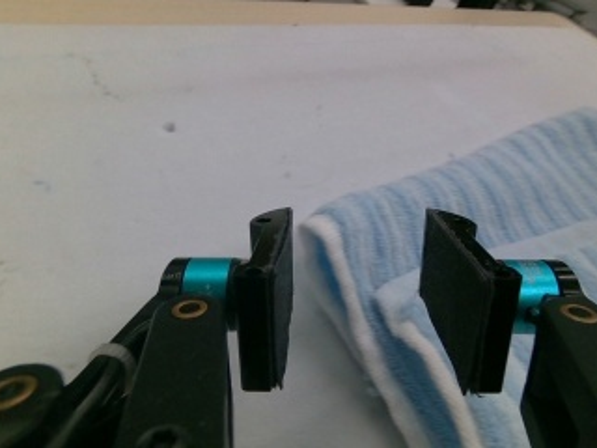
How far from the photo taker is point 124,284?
0.139m

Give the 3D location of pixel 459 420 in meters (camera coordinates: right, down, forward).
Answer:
(0.041, 0.050, 0.100)

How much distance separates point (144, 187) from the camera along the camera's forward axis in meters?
0.167

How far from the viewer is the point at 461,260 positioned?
8.2 centimetres

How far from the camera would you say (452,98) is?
279 mm

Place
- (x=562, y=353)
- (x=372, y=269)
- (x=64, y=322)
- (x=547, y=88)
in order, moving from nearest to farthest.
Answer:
(x=562, y=353)
(x=64, y=322)
(x=372, y=269)
(x=547, y=88)

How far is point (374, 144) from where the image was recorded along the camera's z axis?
221 millimetres

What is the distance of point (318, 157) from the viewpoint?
0.203 m

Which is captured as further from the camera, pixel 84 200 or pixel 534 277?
pixel 84 200

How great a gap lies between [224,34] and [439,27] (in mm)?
208

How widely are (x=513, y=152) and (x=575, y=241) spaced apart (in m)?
0.060

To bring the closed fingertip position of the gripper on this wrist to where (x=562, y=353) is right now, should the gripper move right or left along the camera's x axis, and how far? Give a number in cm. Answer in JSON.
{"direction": "right", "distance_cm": 2.5}

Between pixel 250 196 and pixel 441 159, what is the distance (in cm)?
11.7

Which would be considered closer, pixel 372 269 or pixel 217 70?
pixel 372 269

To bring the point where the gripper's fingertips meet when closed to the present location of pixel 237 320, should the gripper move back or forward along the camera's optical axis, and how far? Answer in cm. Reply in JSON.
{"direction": "back", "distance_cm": 3.7}

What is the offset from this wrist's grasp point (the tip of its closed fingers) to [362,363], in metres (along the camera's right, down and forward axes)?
(0.005, 0.036, 0.012)

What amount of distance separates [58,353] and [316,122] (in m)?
0.159

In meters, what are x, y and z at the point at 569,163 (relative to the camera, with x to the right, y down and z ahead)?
(0.165, -0.037, 0.237)

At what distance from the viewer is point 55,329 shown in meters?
0.125

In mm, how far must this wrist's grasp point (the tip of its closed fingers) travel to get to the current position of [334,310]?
28

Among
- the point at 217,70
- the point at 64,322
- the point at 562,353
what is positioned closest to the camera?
the point at 562,353

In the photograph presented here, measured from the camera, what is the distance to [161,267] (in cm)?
14.6

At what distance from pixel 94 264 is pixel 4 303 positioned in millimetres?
26

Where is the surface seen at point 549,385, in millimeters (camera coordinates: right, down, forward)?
(42, 27, 66)

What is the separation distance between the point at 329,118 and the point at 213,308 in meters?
0.177

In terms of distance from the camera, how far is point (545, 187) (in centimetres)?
21.7

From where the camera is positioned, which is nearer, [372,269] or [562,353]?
[562,353]
